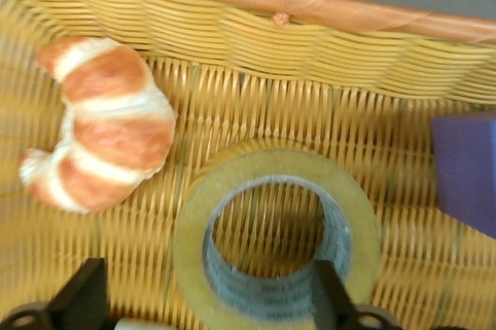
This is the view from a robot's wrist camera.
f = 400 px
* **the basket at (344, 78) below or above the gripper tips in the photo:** above
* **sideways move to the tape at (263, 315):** right by 1.1 inches
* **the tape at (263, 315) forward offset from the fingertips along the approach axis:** 2.3 inches
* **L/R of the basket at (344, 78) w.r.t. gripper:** right
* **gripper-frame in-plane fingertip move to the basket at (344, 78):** right by 3.0 inches, up by 3.6 inches
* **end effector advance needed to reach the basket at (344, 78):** 3.3 inches
